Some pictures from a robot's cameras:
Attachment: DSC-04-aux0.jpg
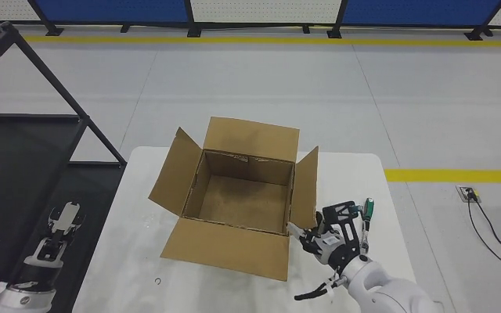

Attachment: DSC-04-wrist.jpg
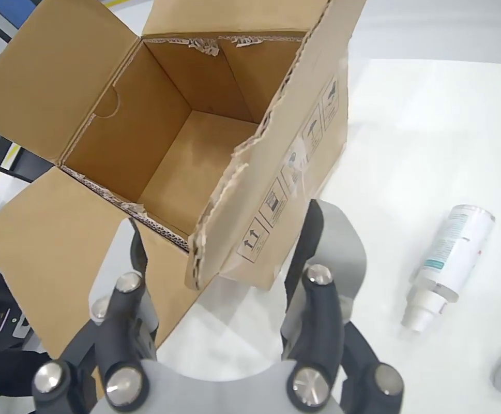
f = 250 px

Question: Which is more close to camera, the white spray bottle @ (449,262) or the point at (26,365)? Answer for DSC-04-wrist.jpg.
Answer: The white spray bottle @ (449,262), it seems.

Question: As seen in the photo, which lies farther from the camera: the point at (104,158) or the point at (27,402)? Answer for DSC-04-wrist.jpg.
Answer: The point at (27,402), I'd say.

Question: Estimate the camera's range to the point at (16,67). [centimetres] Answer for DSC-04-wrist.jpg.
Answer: I'd say 26.9 cm.

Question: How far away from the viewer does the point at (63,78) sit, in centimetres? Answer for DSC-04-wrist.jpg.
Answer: It's about 30.4 cm away.

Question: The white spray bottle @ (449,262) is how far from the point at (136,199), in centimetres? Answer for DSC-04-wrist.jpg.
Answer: That's roughly 45.2 cm.

